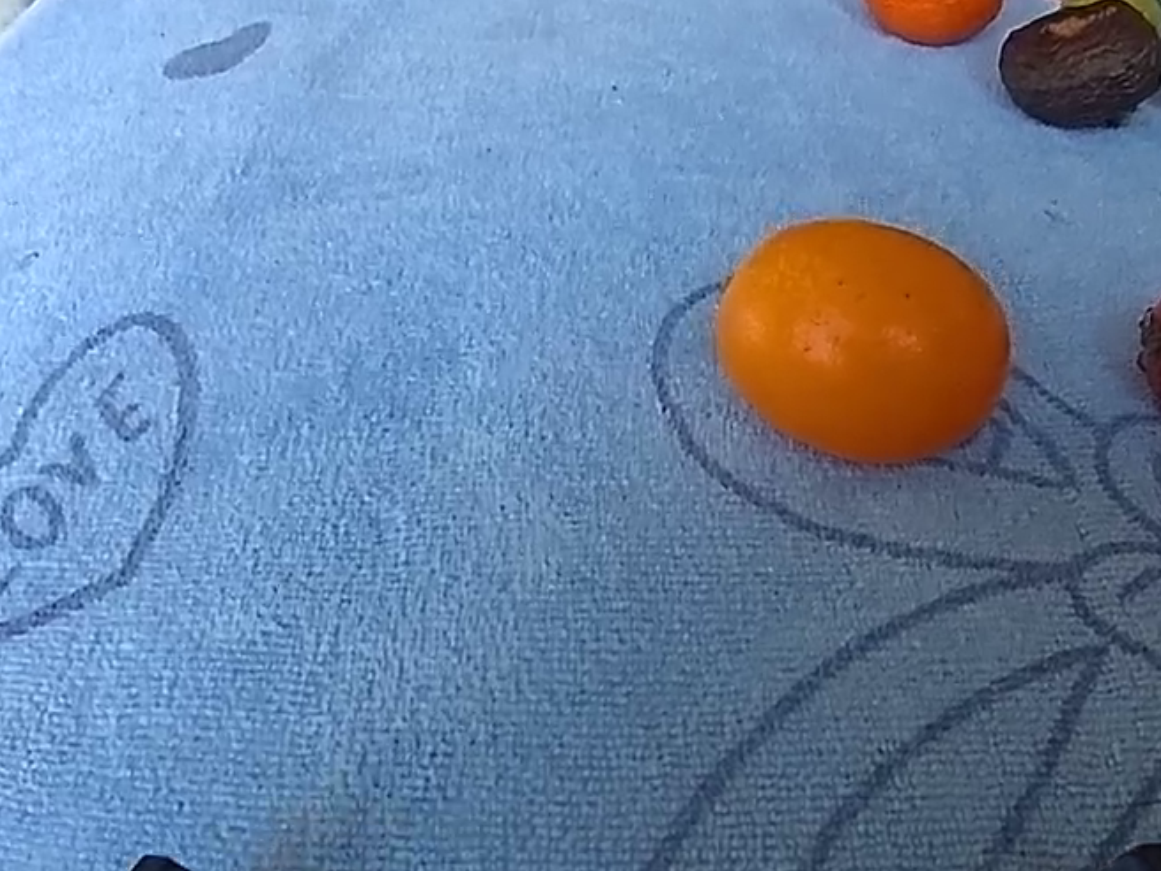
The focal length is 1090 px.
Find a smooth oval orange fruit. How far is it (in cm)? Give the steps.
Position in the image: (853, 335)
Endpoints: (730, 279), (996, 400)
Span in pixels = sqrt((996 - 730)**2 + (400 - 279)**2) = 292 px
Physical span ~ 4.3 cm
Depth = focal length * physical span / span in pixels = 1090 * 4.3 / 292 = 16.1 cm
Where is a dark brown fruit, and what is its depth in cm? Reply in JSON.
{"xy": [1089, 62], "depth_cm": 21.6}
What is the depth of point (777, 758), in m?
0.137
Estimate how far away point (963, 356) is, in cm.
15.2
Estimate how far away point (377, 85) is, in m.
0.258
